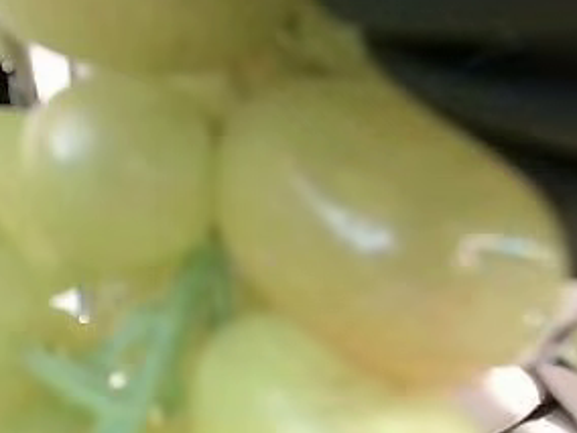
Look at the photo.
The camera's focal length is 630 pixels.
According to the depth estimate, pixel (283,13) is 2.7 in from the camera.
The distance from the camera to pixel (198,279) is 3.0 in.
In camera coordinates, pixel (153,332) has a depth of 3.0 in.
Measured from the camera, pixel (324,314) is 2.6 in away.
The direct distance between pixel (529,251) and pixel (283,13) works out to 1.3 in.
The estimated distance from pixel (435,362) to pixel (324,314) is 0.4 in.
